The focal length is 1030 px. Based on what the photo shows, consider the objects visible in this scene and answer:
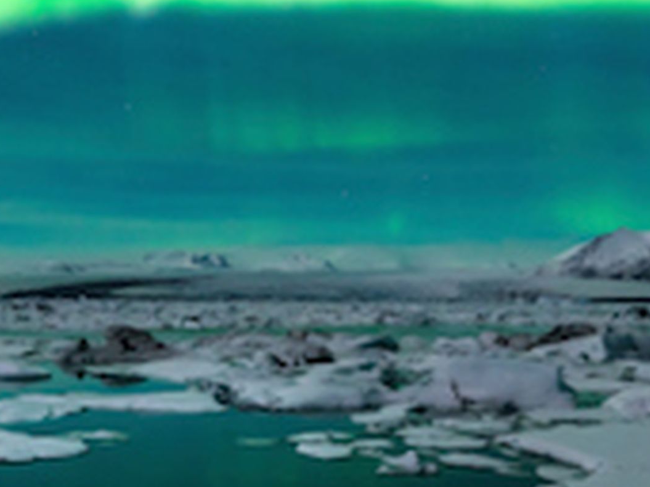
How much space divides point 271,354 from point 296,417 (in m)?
5.41

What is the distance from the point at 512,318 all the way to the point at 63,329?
21601 mm

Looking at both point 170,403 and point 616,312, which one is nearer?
point 170,403

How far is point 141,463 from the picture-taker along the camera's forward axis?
10.2 meters

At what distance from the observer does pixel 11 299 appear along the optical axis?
2270 inches

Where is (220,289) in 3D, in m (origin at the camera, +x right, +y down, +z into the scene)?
(-8.11, 3.49, 77.79)

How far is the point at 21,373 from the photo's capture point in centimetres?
1727

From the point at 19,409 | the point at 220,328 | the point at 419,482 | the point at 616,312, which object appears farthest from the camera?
the point at 616,312

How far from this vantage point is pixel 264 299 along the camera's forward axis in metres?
60.9

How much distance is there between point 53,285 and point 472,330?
47.0 m

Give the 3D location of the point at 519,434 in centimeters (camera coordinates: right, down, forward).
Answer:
(214, 214, 1171)

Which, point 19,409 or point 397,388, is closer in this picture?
point 19,409

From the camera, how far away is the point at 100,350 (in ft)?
65.9

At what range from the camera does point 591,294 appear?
262 feet

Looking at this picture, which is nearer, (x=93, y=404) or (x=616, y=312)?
(x=93, y=404)

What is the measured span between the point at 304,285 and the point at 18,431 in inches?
2554

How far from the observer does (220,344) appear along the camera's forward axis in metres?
23.5

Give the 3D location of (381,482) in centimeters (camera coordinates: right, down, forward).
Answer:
(47, 212, 924)

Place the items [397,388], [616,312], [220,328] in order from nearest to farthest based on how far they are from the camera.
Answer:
[397,388], [220,328], [616,312]

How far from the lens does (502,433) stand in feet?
39.4

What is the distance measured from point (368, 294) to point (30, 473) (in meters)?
60.8

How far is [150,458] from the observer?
10.5m

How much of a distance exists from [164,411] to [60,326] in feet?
71.8
